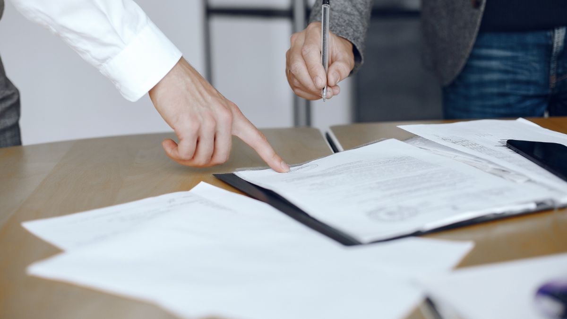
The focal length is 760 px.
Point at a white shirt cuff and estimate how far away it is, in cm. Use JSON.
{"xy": [141, 63], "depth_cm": 97.6}
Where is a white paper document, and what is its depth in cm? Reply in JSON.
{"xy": [394, 189], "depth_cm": 84.8}
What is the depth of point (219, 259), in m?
0.71
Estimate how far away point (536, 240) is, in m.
0.77
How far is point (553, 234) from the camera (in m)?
0.78
